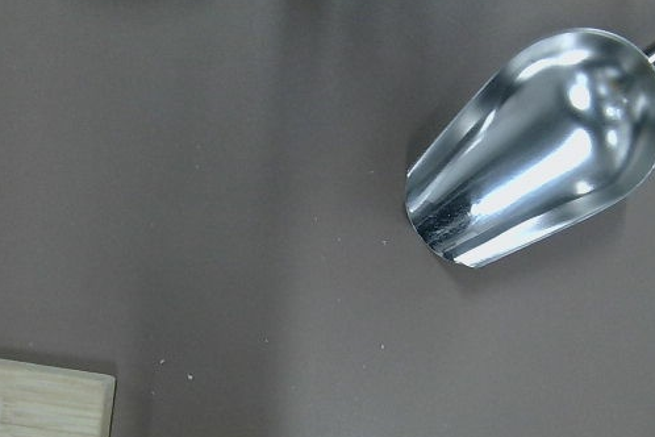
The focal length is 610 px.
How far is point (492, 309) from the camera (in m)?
0.37
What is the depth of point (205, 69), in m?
0.36
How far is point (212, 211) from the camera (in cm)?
36.6
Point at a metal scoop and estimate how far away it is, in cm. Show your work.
Pixel: (538, 148)
Opposite edges: (537, 42), (651, 173)
Span in pixels = sqrt((651 - 537)^2 + (173 - 42)^2) = 174 px
Actual span: about 9.3 cm
Distance = focal length * actual span / span in pixels = 610 * 9.3 / 174 = 32.6 cm
